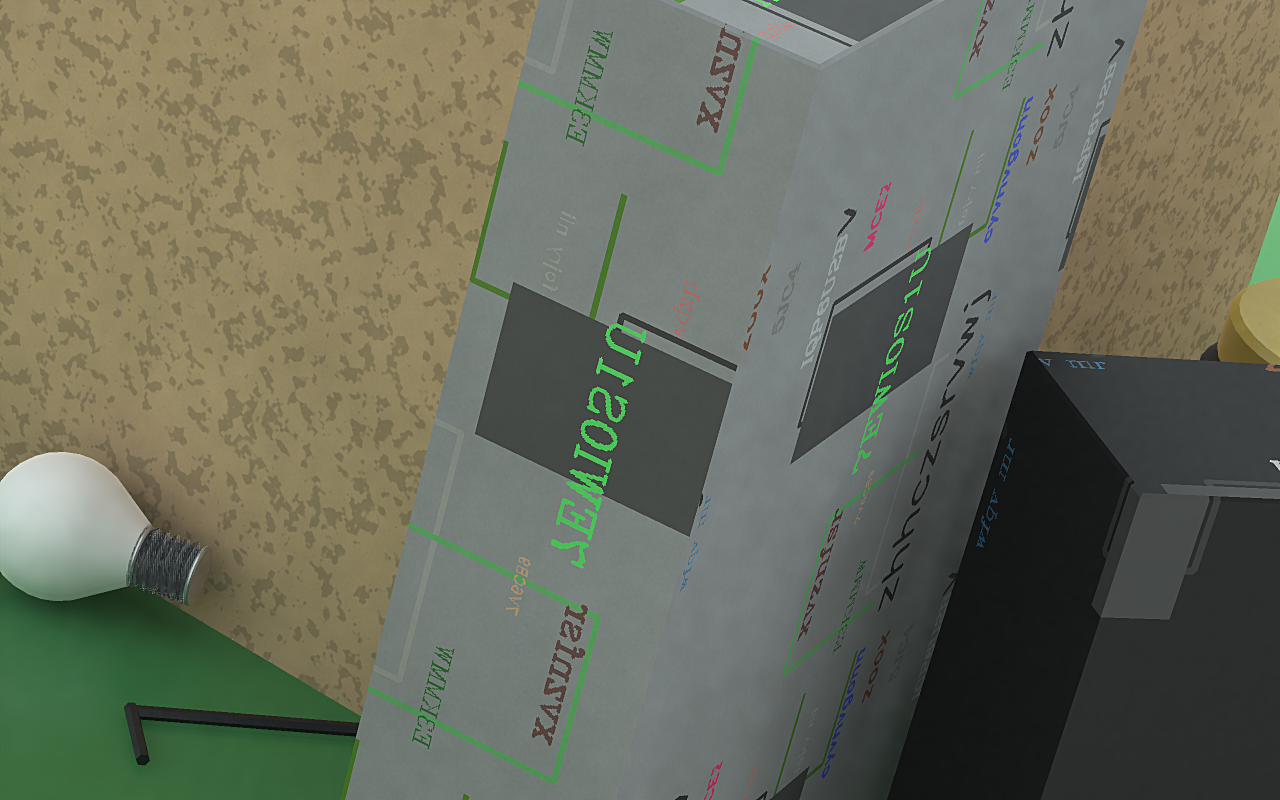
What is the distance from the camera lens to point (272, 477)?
1192 millimetres

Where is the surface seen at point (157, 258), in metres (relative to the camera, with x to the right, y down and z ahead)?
(-0.124, -0.036, 1.194)

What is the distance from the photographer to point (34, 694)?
3.835 feet

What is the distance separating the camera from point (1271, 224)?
162.6 centimetres

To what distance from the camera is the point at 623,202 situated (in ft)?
2.995

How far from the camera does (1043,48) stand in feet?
3.291

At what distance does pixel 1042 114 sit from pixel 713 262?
0.142 meters

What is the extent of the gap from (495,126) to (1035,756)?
20.5 centimetres

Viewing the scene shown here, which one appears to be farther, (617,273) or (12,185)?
(12,185)

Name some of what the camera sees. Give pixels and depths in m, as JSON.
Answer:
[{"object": "hex key", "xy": [224, 720], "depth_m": 1.175}]

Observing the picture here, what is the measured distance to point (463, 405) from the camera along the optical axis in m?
0.946

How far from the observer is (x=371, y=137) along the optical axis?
1145 millimetres

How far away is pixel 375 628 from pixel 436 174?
12.5 cm

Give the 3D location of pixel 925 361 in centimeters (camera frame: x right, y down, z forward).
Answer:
(6.3, -0.8, 102.2)

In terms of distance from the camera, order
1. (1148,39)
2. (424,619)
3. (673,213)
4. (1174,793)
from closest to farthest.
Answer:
1. (673,213)
2. (424,619)
3. (1174,793)
4. (1148,39)

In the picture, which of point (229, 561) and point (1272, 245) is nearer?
point (229, 561)

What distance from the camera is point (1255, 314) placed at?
1.192 metres

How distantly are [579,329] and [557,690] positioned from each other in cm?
8.0
